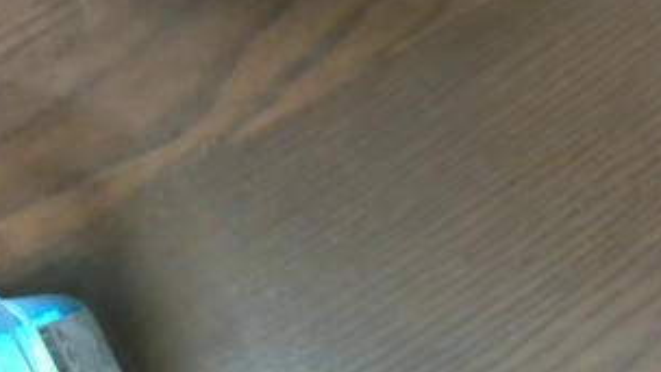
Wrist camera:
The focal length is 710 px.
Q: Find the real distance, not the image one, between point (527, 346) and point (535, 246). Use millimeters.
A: 42 mm
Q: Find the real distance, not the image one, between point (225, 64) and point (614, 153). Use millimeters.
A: 166 mm
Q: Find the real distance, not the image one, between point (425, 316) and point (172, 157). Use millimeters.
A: 123 mm
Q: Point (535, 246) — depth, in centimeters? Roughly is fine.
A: 29 cm
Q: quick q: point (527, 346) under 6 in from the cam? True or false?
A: false
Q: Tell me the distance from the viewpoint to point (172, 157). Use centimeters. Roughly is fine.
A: 30 cm
